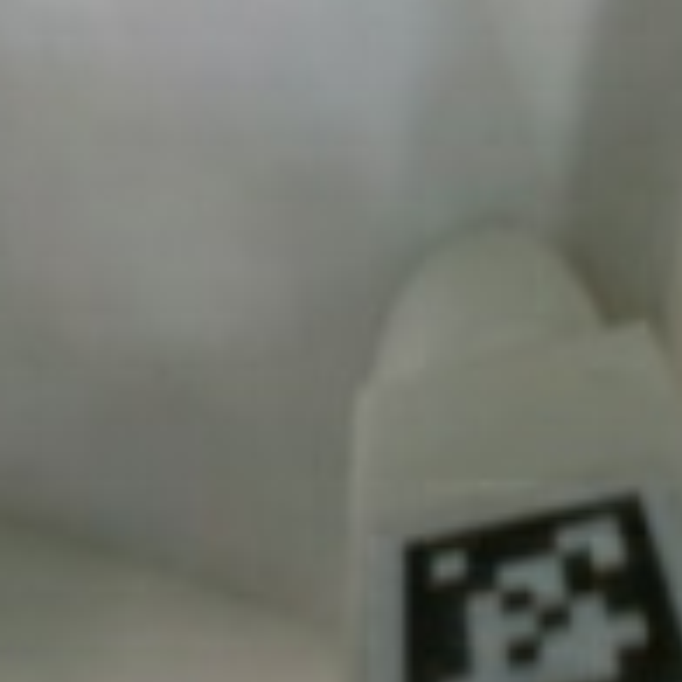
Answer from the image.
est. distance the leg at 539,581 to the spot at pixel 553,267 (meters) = 0.050
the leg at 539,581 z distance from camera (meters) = 0.087
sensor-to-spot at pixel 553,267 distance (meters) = 0.134
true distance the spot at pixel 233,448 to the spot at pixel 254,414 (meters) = 0.004
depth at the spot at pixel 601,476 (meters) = 0.095
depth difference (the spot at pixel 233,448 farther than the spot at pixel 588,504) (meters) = 0.051
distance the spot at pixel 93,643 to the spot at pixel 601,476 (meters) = 0.071
